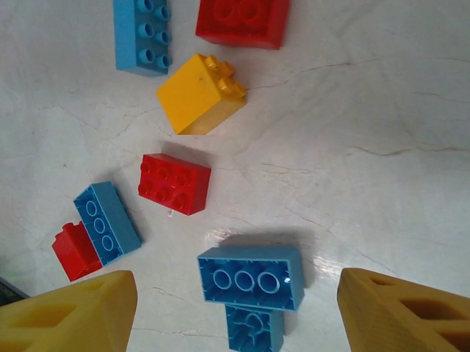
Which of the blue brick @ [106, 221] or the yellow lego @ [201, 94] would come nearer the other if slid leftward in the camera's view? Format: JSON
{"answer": "the yellow lego"}
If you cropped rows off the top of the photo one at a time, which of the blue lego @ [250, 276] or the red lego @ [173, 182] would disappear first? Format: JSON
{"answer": "the red lego"}
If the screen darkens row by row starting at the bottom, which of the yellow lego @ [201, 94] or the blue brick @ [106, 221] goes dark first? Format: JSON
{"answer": "the blue brick"}
